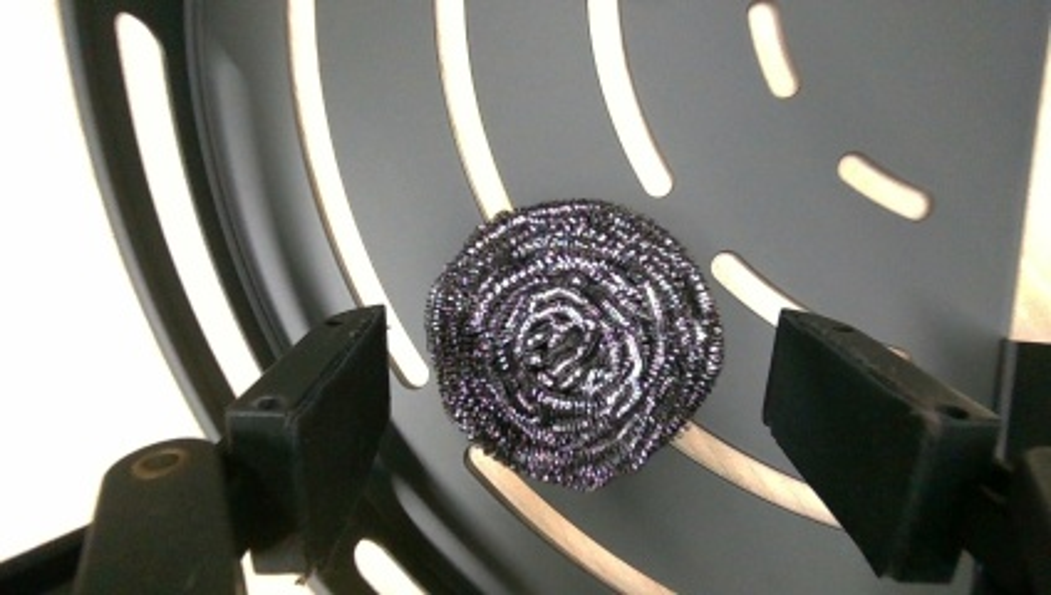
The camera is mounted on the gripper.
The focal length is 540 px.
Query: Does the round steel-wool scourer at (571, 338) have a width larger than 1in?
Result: Yes
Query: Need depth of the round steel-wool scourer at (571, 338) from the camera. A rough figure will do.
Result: That's 11cm.
